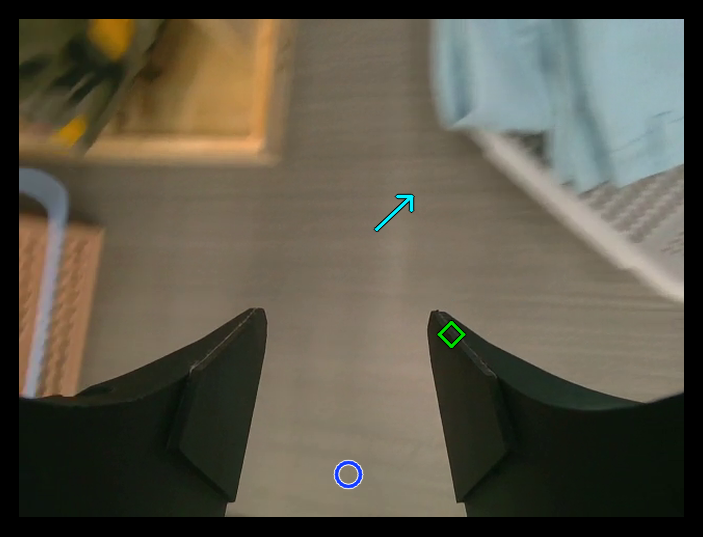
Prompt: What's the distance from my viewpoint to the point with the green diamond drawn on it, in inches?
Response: approximately 4.6in

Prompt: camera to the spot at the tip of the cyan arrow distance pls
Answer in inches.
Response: approximately 17.8in

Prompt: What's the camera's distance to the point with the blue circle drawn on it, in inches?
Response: approximately 18.2in

